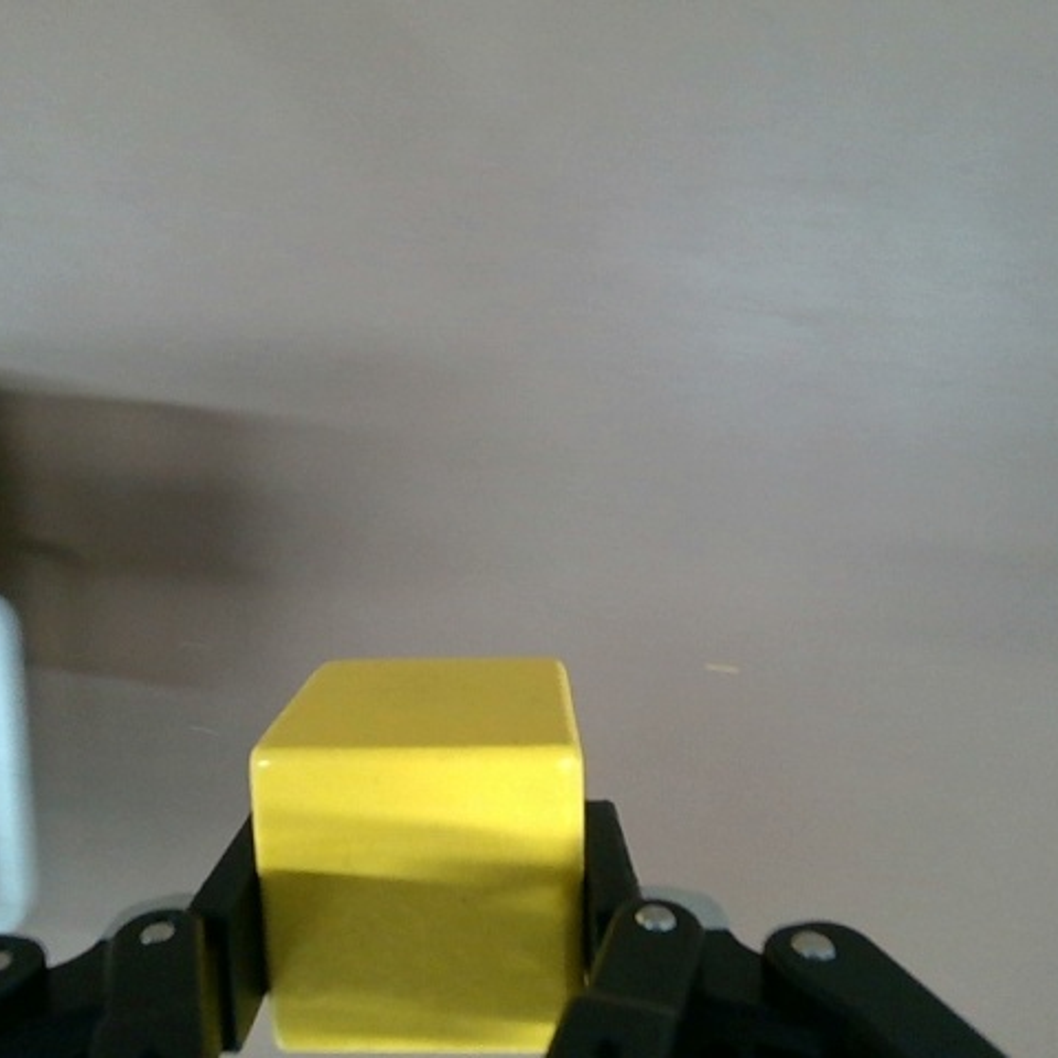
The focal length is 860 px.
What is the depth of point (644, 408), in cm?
46.6
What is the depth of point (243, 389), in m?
0.47
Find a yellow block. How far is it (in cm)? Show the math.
Location: (417, 783)
Opposite edges: (258, 855), (583, 855)
Size in the image = 583 - 258 = 325 px
Actual size ≈ 4.9 cm
Depth = focal length × actual size / size in the image = 860 × 4.9 / 325 = 13.0 cm
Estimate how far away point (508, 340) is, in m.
0.46
